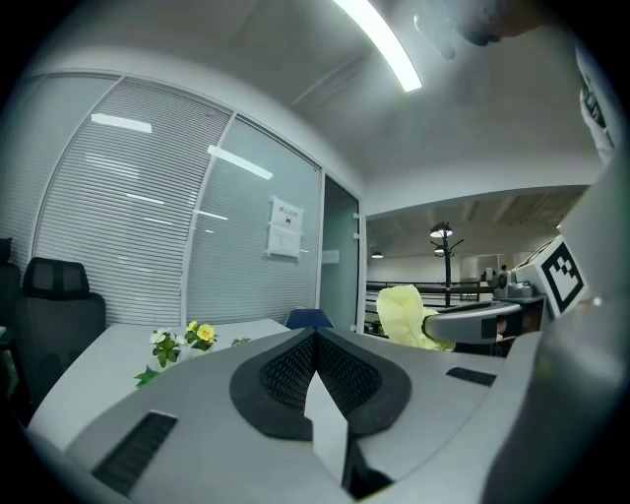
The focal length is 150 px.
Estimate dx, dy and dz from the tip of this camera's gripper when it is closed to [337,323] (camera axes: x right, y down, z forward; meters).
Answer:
(0.350, 1.064, 2.061)

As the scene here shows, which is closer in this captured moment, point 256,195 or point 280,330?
point 280,330

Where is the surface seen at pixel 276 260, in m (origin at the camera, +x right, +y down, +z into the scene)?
(-0.307, 0.068, 1.170)

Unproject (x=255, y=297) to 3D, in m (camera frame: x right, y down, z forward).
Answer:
(-0.427, 0.333, 1.010)

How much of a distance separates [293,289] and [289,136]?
5.239 ft

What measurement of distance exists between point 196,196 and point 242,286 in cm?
67.6

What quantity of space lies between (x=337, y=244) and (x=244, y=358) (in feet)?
7.861

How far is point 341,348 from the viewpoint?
0.076m

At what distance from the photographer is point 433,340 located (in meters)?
0.116

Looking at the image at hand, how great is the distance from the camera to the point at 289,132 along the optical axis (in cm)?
136.3

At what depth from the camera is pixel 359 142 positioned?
82.07 inches

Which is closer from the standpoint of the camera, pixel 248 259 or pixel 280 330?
pixel 280 330

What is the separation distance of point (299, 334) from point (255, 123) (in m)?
1.646

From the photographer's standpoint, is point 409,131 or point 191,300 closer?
point 191,300

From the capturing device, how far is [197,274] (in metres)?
0.755

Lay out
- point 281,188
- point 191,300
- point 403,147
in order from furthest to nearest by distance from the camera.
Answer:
point 403,147, point 281,188, point 191,300

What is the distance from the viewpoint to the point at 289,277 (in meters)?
1.249

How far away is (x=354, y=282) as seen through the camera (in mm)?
2181

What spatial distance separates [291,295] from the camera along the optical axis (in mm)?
1244

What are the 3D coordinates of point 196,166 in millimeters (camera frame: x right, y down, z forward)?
(-785, -569, 753)

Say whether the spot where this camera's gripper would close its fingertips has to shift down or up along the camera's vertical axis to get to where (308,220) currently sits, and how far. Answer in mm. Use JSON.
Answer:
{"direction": "up", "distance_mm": 365}

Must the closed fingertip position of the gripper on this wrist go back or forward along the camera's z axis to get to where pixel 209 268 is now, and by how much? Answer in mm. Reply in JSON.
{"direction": "forward", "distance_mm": 701}

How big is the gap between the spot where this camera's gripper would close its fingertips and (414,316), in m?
0.102

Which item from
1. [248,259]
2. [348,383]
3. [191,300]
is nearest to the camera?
[348,383]

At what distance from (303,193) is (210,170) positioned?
87.5 centimetres

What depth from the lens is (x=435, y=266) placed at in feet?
8.781

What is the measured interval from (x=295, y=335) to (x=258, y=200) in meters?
1.179
